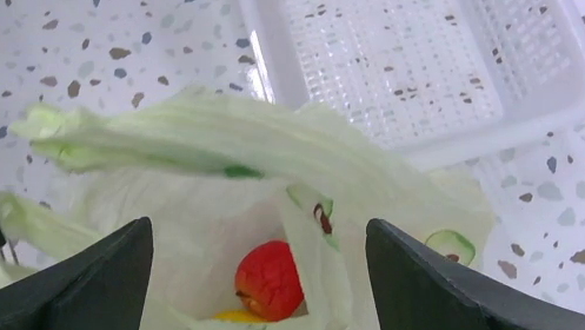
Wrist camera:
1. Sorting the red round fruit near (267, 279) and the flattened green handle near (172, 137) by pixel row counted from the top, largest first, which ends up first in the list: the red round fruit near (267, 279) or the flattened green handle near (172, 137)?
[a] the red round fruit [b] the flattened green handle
[a]
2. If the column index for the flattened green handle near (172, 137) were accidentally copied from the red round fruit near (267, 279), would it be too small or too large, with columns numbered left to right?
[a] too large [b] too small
[a]
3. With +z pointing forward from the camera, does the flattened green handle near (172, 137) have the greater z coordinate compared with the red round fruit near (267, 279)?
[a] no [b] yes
[a]
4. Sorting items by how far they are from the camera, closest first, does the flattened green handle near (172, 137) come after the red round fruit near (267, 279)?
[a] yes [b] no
[b]
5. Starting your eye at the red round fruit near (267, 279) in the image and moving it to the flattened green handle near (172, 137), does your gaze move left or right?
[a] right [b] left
[b]
